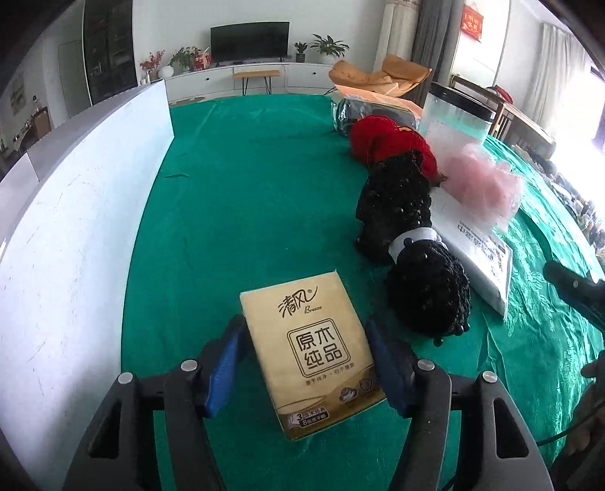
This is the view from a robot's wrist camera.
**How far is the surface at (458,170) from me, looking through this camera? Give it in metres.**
0.165 metres

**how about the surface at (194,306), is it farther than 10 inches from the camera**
no

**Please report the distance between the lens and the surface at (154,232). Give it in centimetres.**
15.9 centimetres

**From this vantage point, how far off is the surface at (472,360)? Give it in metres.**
0.114 metres

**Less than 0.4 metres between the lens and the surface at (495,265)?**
yes

